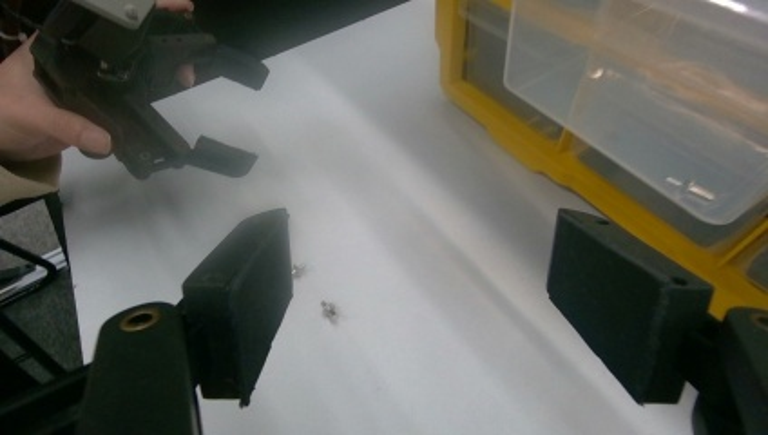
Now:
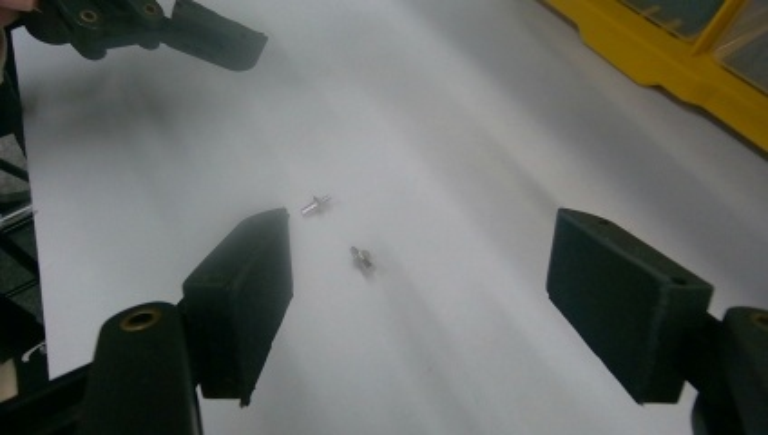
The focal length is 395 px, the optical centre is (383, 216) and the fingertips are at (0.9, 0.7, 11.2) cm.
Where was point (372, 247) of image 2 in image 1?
[337, 300]
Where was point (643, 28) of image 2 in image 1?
[527, 133]
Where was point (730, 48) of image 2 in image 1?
[579, 149]
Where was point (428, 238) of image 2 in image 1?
[378, 292]
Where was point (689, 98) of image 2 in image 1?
[561, 181]
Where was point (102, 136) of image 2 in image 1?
[127, 223]
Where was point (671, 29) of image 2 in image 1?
[544, 134]
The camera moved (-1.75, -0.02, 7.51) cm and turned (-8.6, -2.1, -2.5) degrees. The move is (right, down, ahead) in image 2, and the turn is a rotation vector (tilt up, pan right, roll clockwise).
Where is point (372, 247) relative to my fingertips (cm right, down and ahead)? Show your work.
Match in image 1: (337, 300)
Lens distortion: small
With the camera's turn undone = (337, 300) rotated by (8.6, 2.1, 2.5) degrees = (350, 238)
Disparity in x = 350 − 372 = -22 px
Pixels from centre = 350 − 383 = -33 px
Depth = (focal length × move right − pixels from centre × move ahead) ÷ disparity = (395 × (-1.75) − (-33) × 7.51) ÷ (-22) = (-691.25 − (-247.83)) ÷ (-22) = -443.42 ÷ (-22) = 20.2 cm
Right of the camera = (x − centre x) × depth ÷ focal length = (372 − 383) × 20.2 ÷ 395 = -0.6 cm
Down from the camera = (y − centre y) × depth ÷ focal length = (247 − 216) × 20.2 ÷ 395 = 1.6 cm
From the fingertips = (right, down, depth) − fingertips = (-0.6, 1.6, 20.2) − (0.9, 0.7, 11.2) = (-1.5, 0.9, 9.0) cm
If I closed now, would that point be between the fingertips? no
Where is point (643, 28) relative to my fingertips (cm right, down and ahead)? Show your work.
Match in image 1: (527, 133)
Lens distortion: small
With the camera's turn undone = (527, 133) rotated by (8.6, 2.1, 2.5) degrees = (555, 74)
Disparity in x = 555 − 643 = -88 px
Pixels from centre = 555 − 383 = 172 px
Depth = (focal length × move right − pixels from centre × move ahead) ÷ disparity = (395 × (-1.75) − 172 × 7.51) ÷ (-88) = (-691.25 − 1291.72) ÷ (-88) = -1982.97 ÷ (-88) = 22.5 cm
Right of the camera ≈ 15.0 cm
Down from the camera ≈ -10.9 cm
From the fingertips = (right, down, depth) − fingertips = (15.0, -10.9, 22.5) − (0.9, 0.7, 11.2) = (14.1, -11.6, 11.3) cm
If I closed now, would that point be between the fingertips? no
